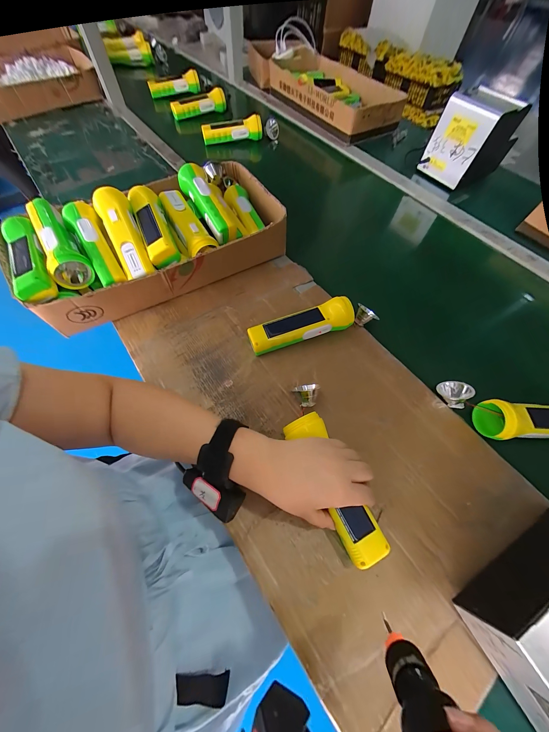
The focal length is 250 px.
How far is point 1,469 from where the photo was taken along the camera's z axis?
0.498ft

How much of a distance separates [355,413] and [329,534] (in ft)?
0.511

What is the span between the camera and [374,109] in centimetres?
69.7

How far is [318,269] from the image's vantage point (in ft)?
4.850

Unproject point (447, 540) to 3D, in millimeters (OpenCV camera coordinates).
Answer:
(201, 203, 286)

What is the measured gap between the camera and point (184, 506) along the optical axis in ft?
1.107

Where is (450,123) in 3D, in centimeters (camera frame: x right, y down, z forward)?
(40.3, -55.7, 56.5)

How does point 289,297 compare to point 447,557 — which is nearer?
point 447,557

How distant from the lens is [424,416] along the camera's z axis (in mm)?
355

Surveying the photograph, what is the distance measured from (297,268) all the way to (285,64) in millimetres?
996

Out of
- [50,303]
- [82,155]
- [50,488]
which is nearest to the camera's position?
[50,488]

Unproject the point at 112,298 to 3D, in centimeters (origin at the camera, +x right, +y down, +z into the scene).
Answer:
(-23.9, -9.9, 36.4)

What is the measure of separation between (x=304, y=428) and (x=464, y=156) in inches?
29.53

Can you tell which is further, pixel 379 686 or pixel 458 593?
pixel 458 593

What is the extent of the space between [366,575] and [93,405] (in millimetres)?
358

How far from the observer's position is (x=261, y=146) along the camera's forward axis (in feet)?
2.450

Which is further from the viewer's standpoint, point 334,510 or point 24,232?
point 24,232

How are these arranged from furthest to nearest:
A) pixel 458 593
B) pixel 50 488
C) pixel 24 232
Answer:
pixel 24 232 > pixel 458 593 > pixel 50 488

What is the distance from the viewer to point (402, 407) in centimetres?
36.2

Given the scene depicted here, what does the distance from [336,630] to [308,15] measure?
2.899 metres

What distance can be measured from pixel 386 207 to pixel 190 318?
123.6cm

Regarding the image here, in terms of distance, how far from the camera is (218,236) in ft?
1.367

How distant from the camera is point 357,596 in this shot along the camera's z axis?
0.263 m
